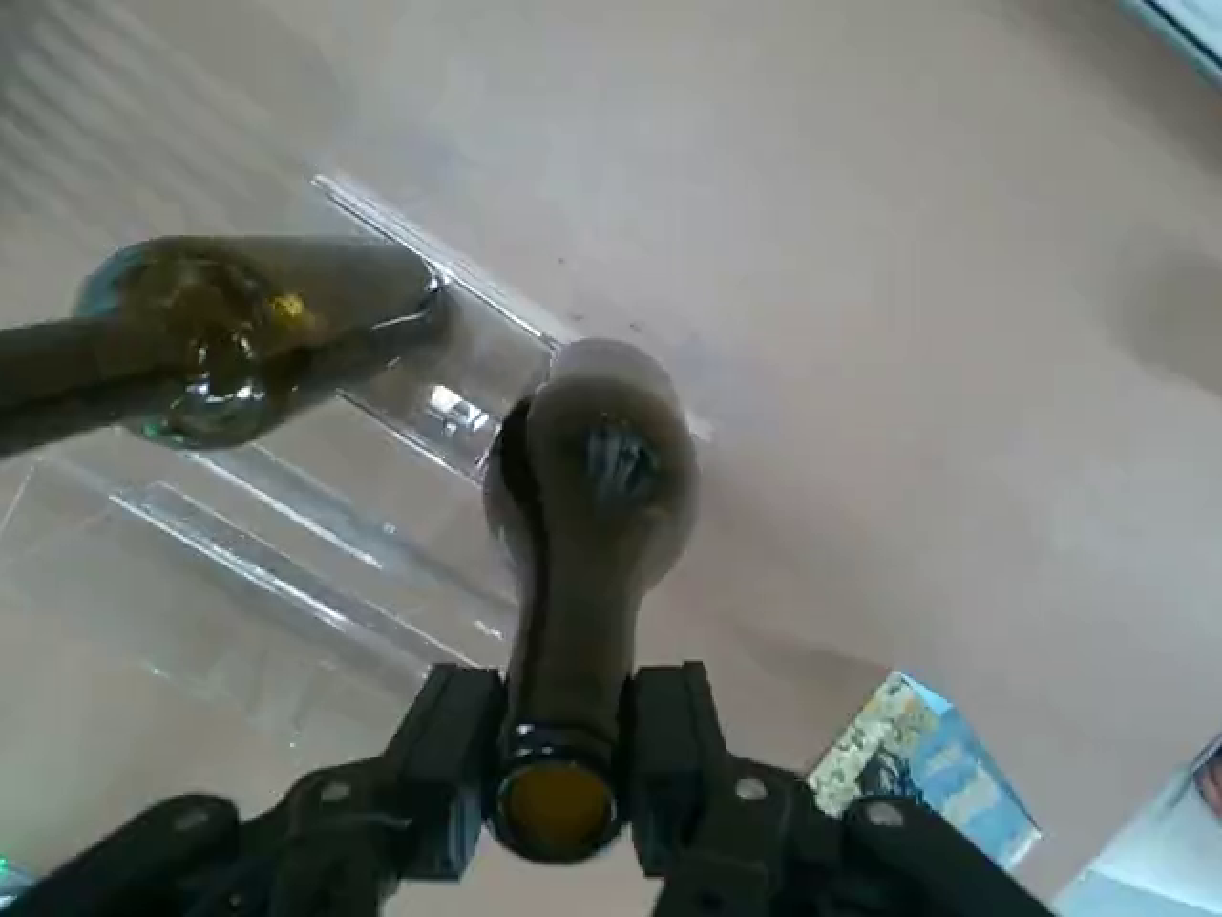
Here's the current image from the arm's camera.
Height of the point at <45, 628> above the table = 0 mm
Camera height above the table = 482 mm
